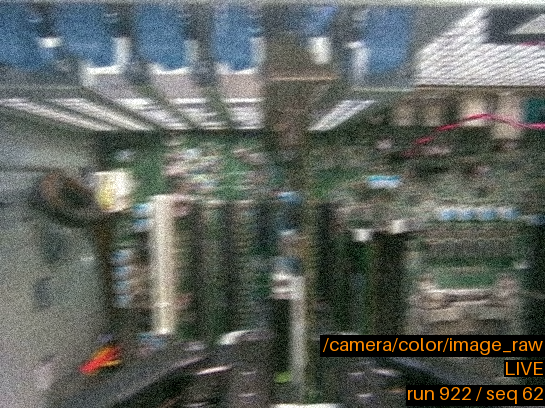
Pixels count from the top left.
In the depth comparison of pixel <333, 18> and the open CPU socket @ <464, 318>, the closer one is pixel <333, 18>.
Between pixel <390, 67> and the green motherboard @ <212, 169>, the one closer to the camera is pixel <390, 67>.
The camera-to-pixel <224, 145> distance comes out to 21cm.
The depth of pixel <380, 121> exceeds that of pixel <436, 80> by 4cm.
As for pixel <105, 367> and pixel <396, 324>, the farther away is pixel <396, 324>.
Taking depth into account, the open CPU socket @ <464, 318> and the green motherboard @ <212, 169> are 19cm apart.
